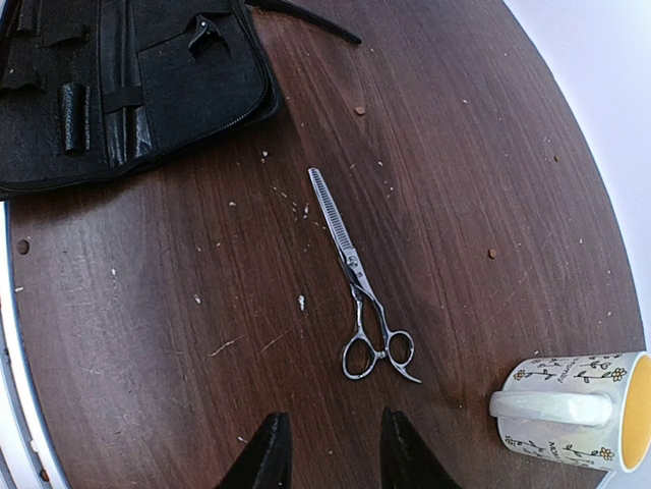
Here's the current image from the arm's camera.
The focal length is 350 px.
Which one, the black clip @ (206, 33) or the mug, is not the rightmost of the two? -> the black clip
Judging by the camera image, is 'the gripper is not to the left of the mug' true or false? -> false
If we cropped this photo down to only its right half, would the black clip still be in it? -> no
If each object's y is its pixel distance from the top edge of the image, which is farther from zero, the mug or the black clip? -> the mug
